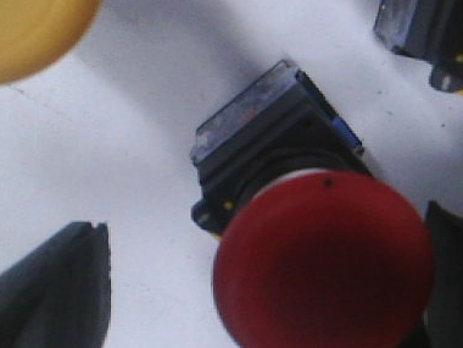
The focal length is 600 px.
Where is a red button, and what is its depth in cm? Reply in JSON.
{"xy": [322, 271], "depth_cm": 10.0}
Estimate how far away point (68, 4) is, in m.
0.082
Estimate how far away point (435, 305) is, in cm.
11.8
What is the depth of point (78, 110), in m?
0.163
